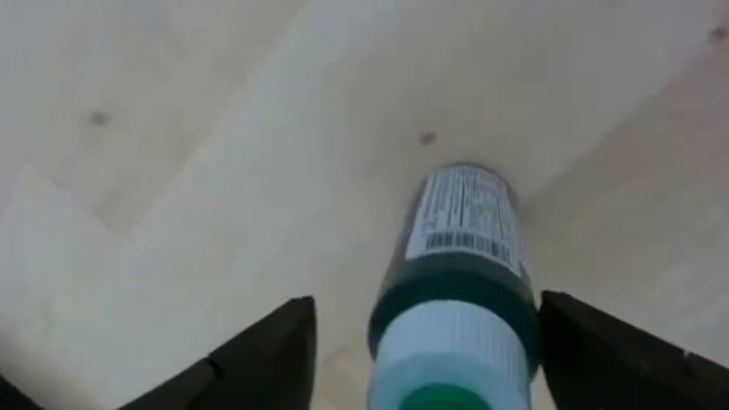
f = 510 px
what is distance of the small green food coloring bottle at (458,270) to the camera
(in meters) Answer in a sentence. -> The small green food coloring bottle at (458,270) sits 0.085 m from the camera.
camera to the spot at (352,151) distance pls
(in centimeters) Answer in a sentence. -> Measured from the camera, the spot at (352,151) is 17.5 cm away.
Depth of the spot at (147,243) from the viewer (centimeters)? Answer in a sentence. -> From where the picture was taken, the spot at (147,243) is about 20.8 cm away.
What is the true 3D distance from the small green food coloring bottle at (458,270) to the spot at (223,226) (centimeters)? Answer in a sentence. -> The actual distance between the small green food coloring bottle at (458,270) and the spot at (223,226) is close to 13.3 cm.
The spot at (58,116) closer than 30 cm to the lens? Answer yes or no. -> yes
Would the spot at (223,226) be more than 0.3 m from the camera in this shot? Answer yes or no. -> no
